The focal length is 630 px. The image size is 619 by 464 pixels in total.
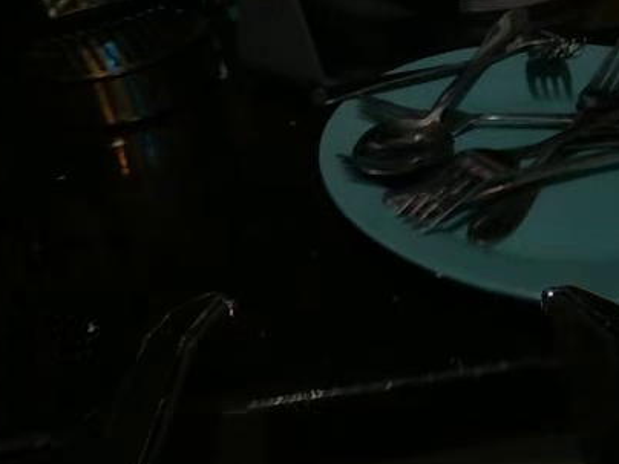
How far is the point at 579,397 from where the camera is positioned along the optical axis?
0.311 feet

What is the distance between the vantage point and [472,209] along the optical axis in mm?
264

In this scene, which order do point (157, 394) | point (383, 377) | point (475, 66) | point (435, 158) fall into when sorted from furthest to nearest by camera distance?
1. point (475, 66)
2. point (435, 158)
3. point (383, 377)
4. point (157, 394)

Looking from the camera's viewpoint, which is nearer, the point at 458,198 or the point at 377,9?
the point at 458,198

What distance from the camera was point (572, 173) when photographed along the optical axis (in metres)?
0.283

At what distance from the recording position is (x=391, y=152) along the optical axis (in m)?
0.292

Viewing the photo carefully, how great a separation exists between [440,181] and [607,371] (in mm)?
191

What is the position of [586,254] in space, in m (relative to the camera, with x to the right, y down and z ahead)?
(0.110, 0.009, 0.241)

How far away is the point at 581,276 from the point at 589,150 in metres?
0.090

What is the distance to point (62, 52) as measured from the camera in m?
0.416

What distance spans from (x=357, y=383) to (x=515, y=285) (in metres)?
0.065

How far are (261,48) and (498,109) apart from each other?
146 mm

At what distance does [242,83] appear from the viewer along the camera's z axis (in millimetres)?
426

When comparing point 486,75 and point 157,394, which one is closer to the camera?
point 157,394

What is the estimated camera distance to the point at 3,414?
230 millimetres

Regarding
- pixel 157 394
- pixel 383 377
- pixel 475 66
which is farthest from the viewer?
pixel 475 66

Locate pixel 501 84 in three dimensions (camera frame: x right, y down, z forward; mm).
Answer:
(112, -86, 352)

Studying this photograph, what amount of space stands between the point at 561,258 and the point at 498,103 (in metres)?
0.133

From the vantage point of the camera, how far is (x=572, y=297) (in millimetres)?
98

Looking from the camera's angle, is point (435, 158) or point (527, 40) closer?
point (435, 158)

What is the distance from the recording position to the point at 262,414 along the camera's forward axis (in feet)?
0.716

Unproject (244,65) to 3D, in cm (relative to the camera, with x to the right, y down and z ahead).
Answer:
(-4.2, -11.0, 40.7)

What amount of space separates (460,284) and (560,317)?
0.394 feet
